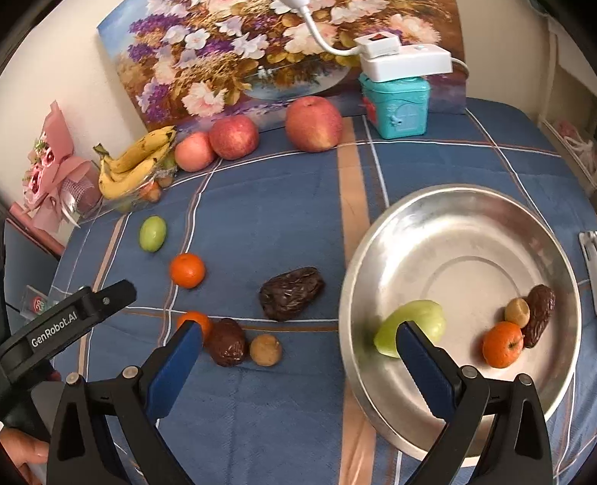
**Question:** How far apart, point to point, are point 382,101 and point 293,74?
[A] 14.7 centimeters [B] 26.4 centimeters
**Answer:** A

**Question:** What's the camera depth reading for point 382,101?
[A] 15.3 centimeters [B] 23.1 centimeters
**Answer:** B

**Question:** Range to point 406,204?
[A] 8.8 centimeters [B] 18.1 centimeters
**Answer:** B

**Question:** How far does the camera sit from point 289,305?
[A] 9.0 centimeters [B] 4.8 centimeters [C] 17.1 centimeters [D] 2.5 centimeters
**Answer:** C

